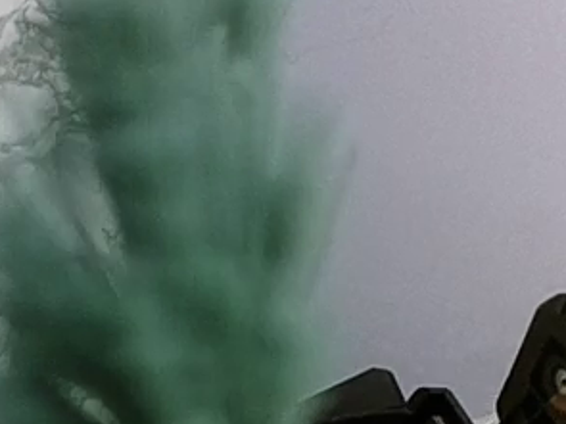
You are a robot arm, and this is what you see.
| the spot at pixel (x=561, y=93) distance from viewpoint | 0.56 m. |
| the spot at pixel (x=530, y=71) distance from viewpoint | 0.57 m. |
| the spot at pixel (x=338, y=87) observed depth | 0.62 m. |
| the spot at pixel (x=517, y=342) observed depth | 0.67 m. |
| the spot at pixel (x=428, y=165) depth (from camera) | 0.63 m. |
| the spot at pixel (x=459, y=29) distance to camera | 0.57 m. |
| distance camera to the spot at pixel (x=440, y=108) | 0.60 m. |
